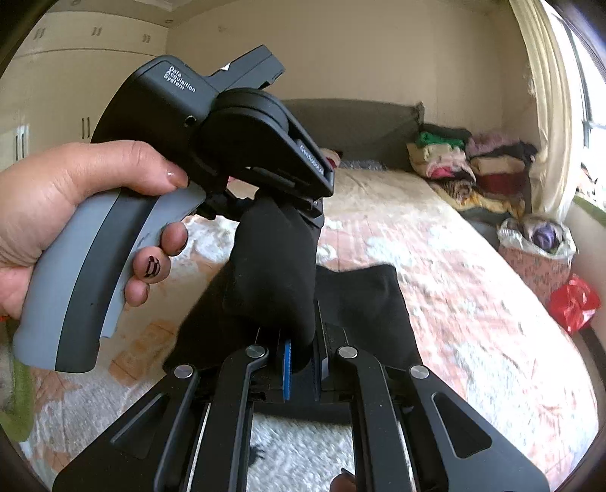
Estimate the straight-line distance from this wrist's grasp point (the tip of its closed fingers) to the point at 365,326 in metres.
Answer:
0.132

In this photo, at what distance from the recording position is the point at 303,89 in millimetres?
1794

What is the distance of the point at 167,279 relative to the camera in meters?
0.332

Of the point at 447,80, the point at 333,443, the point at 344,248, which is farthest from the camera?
the point at 447,80

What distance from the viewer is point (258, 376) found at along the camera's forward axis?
72mm

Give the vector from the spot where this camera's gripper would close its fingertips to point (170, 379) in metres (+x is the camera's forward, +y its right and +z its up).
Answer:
(-0.069, -0.045, -0.007)

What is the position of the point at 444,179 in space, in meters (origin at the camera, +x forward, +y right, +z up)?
(1.216, 0.900, 0.434)

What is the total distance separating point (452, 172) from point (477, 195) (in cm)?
22.1

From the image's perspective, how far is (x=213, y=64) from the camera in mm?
1843

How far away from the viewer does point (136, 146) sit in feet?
0.232

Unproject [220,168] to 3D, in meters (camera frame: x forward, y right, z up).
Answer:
(0.104, -0.039, 0.039)

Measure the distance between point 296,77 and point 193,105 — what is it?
2.292 m

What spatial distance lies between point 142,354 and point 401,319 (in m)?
0.296

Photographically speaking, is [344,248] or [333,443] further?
[344,248]

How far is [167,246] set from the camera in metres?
0.100

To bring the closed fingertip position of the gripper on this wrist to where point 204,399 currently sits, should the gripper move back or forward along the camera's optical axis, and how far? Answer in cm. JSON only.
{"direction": "back", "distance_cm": 6.8}

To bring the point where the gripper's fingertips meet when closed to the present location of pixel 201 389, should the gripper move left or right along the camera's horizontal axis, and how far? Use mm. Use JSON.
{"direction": "left", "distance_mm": 35}

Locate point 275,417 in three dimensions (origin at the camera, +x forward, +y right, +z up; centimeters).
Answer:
(14.8, -2.0, -13.4)

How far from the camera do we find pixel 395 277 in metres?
0.312

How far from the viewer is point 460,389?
0.150m

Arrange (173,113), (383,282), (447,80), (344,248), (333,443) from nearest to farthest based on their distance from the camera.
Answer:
(173,113) < (333,443) < (383,282) < (344,248) < (447,80)

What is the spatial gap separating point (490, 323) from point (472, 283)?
0.101 metres

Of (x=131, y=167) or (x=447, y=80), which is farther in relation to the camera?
(x=447, y=80)

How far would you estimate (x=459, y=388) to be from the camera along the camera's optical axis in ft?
0.496

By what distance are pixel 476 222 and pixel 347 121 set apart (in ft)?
4.146

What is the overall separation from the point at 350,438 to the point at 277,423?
0.058 m
